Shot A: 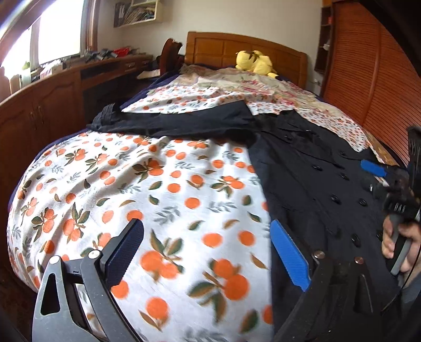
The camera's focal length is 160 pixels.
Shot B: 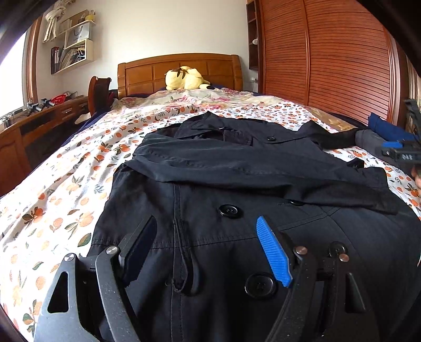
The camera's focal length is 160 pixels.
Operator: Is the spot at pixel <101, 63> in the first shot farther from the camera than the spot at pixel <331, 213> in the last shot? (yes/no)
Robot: Yes
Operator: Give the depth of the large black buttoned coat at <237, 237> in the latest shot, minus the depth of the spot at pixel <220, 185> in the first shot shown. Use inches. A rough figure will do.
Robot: -4 inches
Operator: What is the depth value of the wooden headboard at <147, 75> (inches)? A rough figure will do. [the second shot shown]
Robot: 55 inches
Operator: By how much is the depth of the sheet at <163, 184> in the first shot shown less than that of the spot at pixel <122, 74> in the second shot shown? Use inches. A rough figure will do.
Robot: 44 inches
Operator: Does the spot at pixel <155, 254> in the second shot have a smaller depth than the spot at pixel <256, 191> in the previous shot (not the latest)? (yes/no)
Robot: Yes
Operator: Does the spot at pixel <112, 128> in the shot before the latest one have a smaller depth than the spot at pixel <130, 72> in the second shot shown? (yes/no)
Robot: Yes
